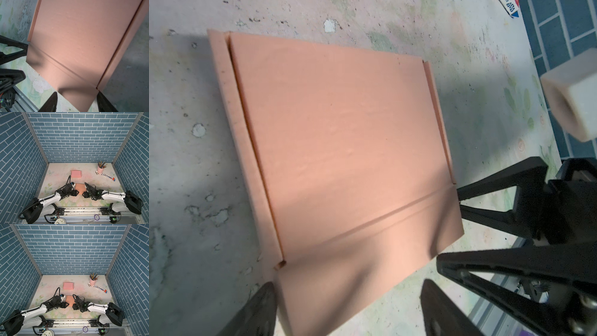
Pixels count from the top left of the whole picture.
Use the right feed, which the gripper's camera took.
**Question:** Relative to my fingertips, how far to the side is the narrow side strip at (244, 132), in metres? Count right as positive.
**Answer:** -0.044

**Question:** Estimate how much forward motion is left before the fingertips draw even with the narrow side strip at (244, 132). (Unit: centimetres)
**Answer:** 2.7

